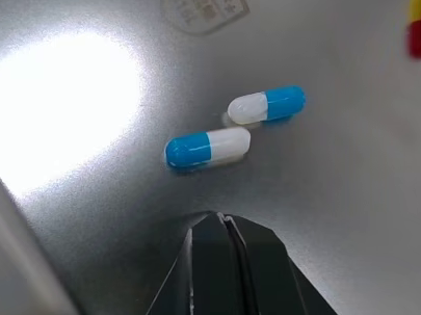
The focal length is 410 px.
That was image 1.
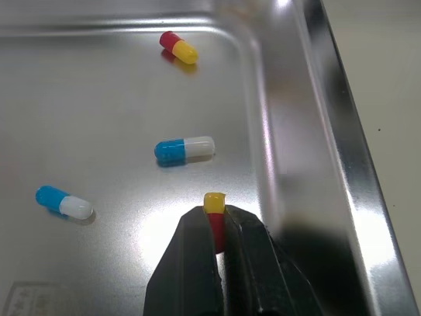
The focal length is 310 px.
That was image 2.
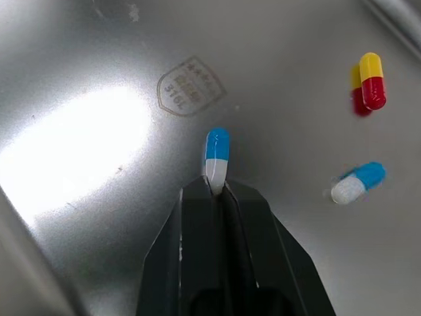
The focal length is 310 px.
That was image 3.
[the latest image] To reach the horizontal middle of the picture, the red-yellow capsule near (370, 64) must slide left.
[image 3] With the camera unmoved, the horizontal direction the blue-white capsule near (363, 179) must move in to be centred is left.
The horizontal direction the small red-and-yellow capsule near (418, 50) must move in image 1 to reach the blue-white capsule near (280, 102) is left.
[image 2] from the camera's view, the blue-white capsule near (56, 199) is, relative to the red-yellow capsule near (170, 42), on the left.
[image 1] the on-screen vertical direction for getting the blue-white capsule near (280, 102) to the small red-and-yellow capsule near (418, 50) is up
